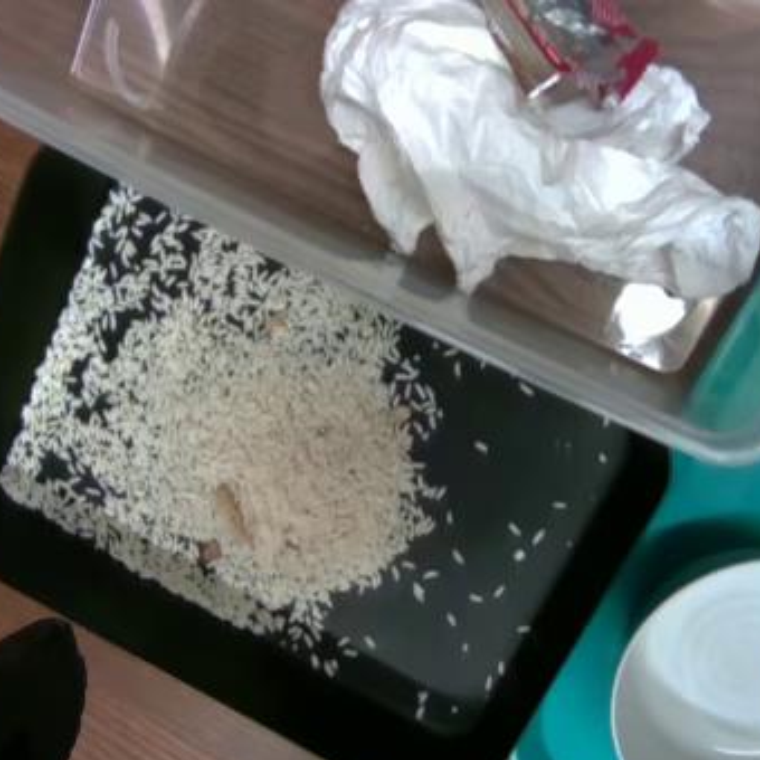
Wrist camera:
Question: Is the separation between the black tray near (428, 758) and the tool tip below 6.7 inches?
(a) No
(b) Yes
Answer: (a) No

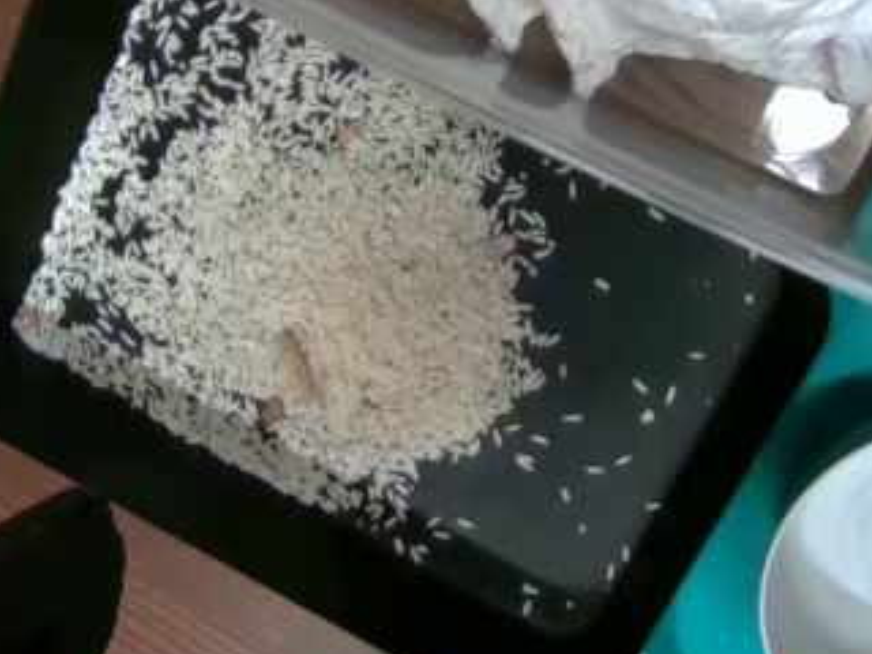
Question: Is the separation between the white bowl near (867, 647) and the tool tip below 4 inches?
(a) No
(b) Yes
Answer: (a) No

